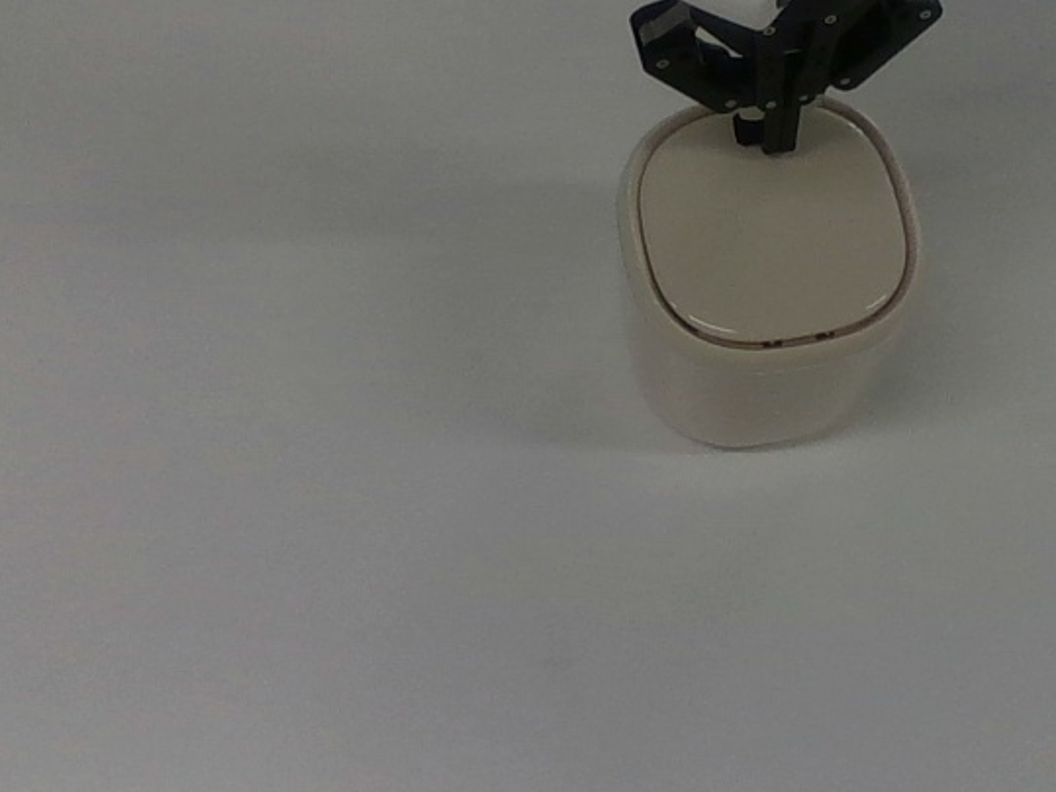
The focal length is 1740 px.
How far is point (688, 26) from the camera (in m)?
0.695
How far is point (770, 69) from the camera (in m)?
0.711
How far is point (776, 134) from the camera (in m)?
0.765
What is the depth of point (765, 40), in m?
0.689
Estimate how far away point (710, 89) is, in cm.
72.2
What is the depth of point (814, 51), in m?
0.707
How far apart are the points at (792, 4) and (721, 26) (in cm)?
4.9
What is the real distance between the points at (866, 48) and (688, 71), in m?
0.077
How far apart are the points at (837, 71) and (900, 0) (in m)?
0.042
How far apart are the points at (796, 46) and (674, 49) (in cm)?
5.1
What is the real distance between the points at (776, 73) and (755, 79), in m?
0.009
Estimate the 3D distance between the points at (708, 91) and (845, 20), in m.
0.067
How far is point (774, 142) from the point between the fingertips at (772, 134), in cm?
1.5
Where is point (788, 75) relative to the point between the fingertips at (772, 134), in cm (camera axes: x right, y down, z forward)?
0.4, -2.2, -4.0
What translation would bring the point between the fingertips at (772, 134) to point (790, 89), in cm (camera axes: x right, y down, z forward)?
0.4, -1.6, -4.3
